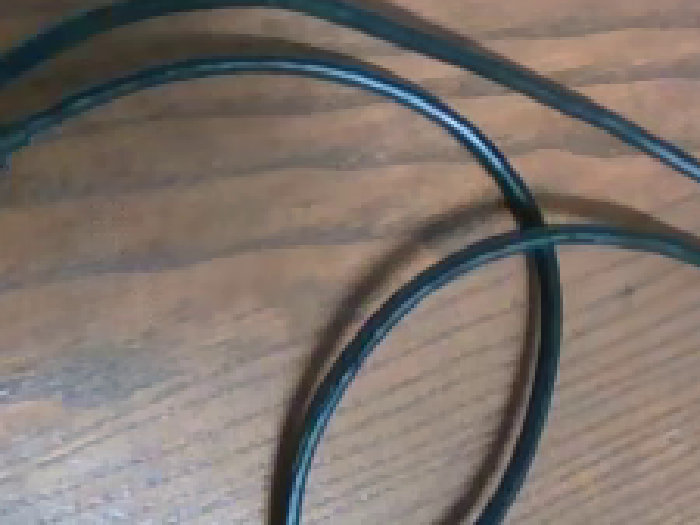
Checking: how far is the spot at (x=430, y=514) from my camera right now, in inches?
The distance from the camera to the spot at (x=430, y=514) is 8.2 inches.
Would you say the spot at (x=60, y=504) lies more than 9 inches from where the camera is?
no
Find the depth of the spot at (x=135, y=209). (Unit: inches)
Relative to the camera, the spot at (x=135, y=209) sits at a depth of 7.4 inches.
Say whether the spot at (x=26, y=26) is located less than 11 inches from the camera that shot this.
yes
